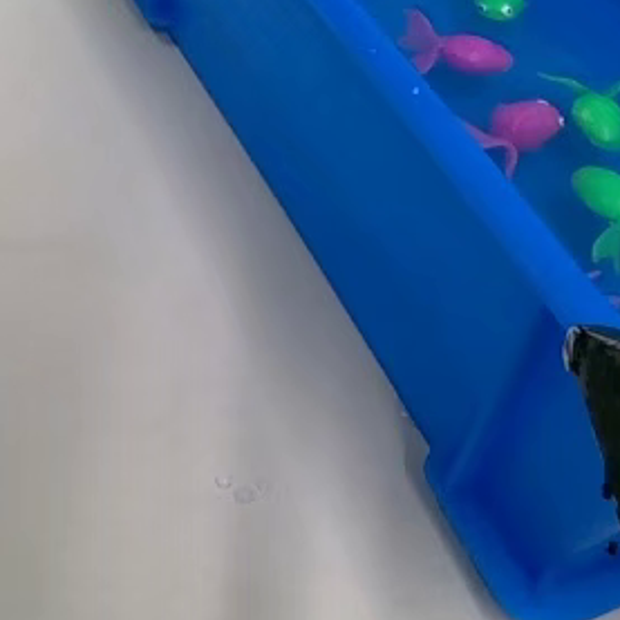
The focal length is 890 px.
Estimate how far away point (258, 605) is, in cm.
20.3
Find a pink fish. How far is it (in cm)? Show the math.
Pixel: (466, 52)
Edges: (406, 36), (497, 73)
Apparent size = √((497 − 406)² + (73 − 36)²) = 98 px
True size ≈ 3.4 cm
Distance = focal length × true size ÷ apparent size = 890 × 3.4 ÷ 98 = 30.9 cm
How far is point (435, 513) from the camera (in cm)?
21.8
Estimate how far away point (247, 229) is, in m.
0.274
